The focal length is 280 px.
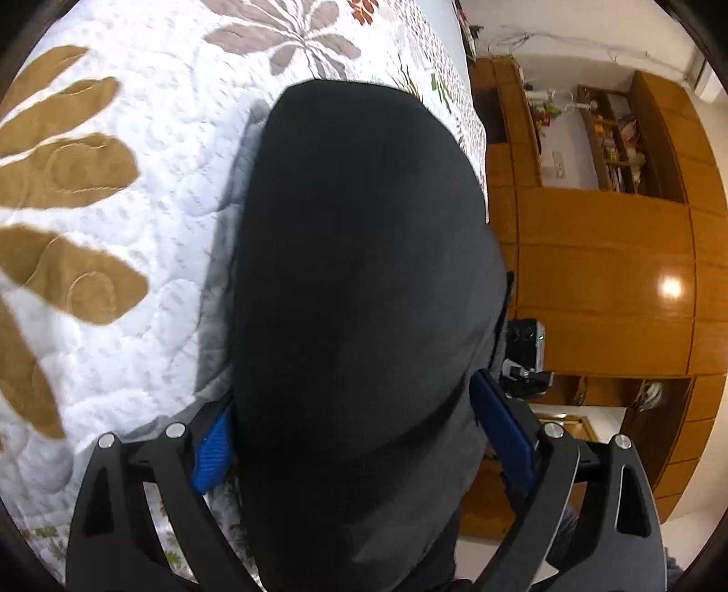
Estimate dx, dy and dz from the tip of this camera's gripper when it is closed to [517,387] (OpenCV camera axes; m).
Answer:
(0.214, 0.090, 0.210)

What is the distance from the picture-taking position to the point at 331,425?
0.270 ft

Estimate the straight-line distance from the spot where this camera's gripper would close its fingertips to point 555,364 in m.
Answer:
1.747

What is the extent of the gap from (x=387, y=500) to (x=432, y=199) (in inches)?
4.44

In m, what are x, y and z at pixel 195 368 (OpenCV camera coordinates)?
(-0.068, 0.027, 0.094)

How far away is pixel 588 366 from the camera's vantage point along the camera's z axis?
4.177 ft

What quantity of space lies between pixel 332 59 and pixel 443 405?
0.247 m

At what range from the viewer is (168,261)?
84mm

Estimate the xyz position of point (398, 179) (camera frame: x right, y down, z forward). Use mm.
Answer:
(11, -41, 88)

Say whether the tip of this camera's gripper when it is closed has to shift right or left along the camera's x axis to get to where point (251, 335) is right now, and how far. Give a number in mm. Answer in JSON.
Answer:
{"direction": "left", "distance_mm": 39}

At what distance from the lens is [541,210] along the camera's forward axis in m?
1.393

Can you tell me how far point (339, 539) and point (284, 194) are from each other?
0.433 ft

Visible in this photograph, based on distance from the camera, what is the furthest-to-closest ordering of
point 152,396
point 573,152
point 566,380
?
point 573,152
point 566,380
point 152,396

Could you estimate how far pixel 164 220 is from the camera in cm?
8.1

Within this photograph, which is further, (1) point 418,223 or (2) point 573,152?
(2) point 573,152

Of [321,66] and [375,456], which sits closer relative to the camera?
[375,456]

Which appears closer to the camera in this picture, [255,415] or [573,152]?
[255,415]

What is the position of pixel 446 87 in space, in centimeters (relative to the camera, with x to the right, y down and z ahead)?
(14.8, -39.4, 39.4)

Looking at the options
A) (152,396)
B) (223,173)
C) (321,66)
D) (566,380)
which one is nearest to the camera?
(152,396)

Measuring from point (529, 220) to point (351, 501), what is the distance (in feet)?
5.810

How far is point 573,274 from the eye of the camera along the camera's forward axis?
1.323 metres

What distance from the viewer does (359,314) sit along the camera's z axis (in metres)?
0.084

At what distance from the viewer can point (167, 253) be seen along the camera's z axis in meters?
0.083

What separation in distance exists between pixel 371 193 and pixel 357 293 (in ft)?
0.108

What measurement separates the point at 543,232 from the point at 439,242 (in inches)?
67.35

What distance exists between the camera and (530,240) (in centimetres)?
144.6

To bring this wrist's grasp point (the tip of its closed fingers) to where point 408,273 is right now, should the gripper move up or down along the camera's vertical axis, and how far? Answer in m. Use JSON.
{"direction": "up", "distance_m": 0.043}
